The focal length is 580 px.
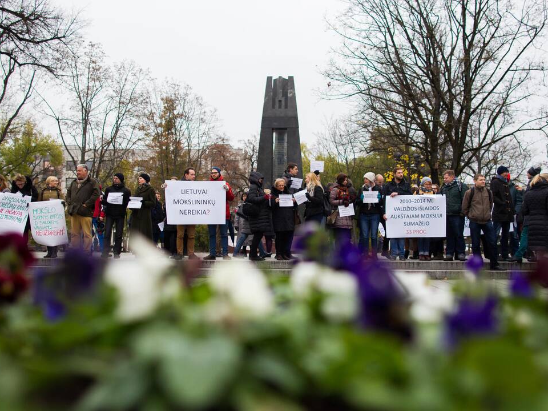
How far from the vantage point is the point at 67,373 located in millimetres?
1156

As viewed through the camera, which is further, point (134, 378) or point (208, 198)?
point (208, 198)

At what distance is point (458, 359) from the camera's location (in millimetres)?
1049

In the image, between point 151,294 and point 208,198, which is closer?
point 151,294

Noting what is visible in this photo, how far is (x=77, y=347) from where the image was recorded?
126cm

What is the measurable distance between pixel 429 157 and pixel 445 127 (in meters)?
1.75

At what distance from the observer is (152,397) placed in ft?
3.44

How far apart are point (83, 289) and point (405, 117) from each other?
87.5 ft

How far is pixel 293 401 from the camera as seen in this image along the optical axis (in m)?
1.12

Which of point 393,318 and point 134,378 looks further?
point 393,318

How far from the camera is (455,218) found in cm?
1403

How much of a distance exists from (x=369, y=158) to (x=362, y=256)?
145 ft

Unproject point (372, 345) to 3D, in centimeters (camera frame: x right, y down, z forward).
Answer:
(19, 26, 109)

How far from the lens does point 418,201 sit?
1435 centimetres

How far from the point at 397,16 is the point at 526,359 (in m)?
26.6

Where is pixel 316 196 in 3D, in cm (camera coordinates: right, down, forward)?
(97, -22, 1321)

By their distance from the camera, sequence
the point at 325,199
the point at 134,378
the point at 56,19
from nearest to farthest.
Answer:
the point at 134,378 < the point at 325,199 < the point at 56,19

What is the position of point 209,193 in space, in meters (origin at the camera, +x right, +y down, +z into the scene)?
(-1.52, -0.28, 13.70)

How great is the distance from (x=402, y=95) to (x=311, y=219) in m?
13.6

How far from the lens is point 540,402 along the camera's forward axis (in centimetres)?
93

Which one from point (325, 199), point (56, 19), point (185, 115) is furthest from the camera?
point (185, 115)

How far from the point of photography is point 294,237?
49.1 ft

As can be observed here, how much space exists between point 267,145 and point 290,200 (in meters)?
9.75
